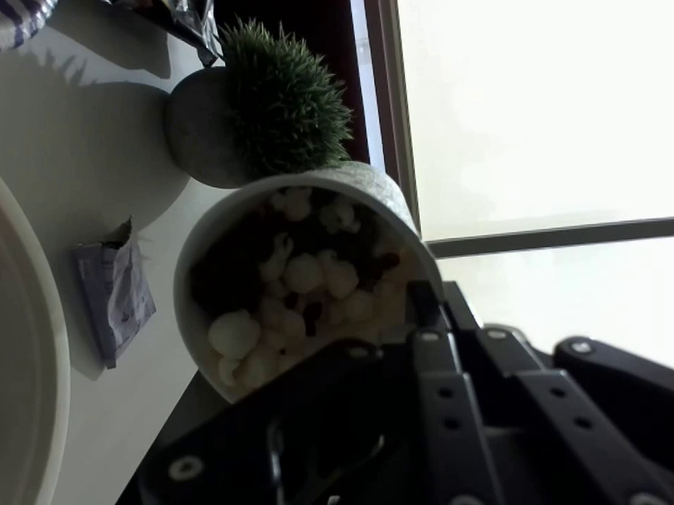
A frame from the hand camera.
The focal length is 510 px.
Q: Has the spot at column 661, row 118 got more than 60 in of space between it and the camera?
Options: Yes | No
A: No
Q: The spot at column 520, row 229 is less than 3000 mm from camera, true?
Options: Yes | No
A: Yes
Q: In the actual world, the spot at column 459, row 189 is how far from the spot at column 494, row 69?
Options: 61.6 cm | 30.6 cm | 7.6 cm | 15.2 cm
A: 30.6 cm
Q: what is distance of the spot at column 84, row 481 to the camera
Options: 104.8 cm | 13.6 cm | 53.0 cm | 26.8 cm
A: 26.8 cm
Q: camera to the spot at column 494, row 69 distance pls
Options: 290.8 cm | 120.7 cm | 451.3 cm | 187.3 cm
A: 120.7 cm
